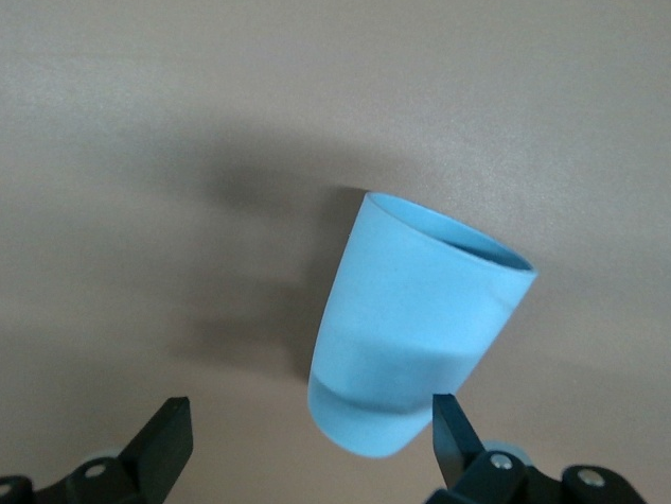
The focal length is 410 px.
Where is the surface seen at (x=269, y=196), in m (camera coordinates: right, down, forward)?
(-0.034, -0.029, 0.214)

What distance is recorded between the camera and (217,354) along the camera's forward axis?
0.768 feet

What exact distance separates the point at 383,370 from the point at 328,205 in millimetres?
91

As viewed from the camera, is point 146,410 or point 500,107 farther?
point 146,410

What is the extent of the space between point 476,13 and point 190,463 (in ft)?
0.96

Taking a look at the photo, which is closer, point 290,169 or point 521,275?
point 521,275

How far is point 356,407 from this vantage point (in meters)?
0.17

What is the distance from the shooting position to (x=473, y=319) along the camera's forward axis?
0.490 ft

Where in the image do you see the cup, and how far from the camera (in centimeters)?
(406, 327), 15.1 centimeters

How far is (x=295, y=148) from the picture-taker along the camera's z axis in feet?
0.68

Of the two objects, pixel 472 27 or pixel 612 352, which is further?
pixel 612 352

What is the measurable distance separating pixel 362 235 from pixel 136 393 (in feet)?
0.58

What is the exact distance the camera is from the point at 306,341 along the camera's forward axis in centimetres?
22.8

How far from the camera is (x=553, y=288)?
21.0cm

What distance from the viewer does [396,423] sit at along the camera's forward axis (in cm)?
17.1

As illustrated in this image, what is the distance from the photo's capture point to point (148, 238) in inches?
8.82

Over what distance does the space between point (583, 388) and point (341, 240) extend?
0.505 feet

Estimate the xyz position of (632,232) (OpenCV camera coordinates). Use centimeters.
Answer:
(14.8, -1.0, 20.2)
